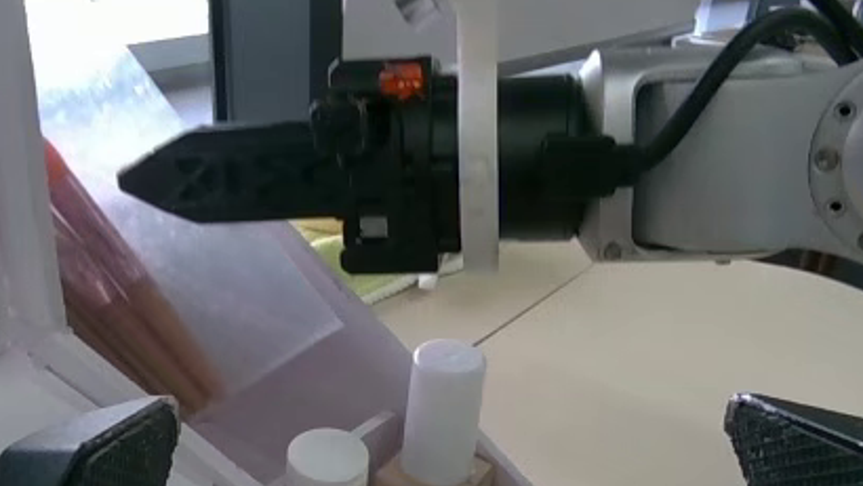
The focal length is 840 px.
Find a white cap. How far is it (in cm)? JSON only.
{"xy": [445, 381], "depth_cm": 26.2}
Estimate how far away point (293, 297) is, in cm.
31.4
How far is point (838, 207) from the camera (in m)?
0.213
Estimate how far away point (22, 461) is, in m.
0.076
